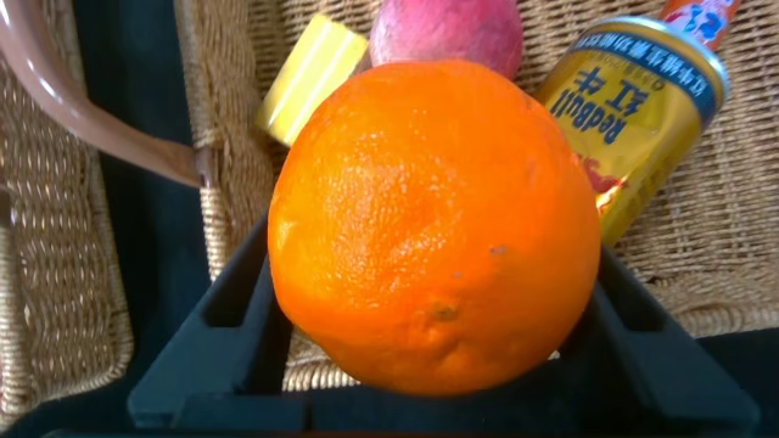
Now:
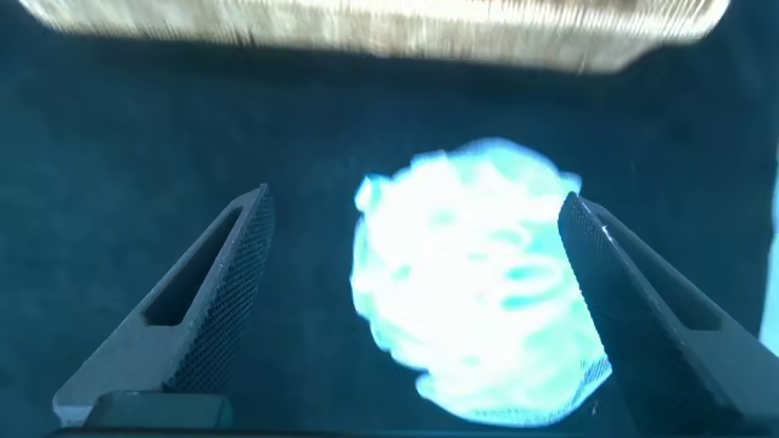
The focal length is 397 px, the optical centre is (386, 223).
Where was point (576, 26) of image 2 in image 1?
out of view
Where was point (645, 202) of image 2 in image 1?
out of view
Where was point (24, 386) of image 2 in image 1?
out of view
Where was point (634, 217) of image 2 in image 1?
out of view
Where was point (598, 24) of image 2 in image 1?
out of view
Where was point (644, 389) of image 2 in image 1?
on the gripper
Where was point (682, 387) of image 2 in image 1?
on the gripper
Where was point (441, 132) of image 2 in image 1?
out of view
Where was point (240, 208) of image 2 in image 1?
on the gripper
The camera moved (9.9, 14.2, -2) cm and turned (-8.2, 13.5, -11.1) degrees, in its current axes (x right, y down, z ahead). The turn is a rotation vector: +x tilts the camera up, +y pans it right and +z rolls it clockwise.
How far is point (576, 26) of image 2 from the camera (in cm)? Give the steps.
Same point in image 1: out of view, so can't triangulate
Depth ≈ 21.1 cm
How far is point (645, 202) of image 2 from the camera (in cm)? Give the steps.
Same point in image 1: out of view, so can't triangulate
Depth ≈ 28.6 cm
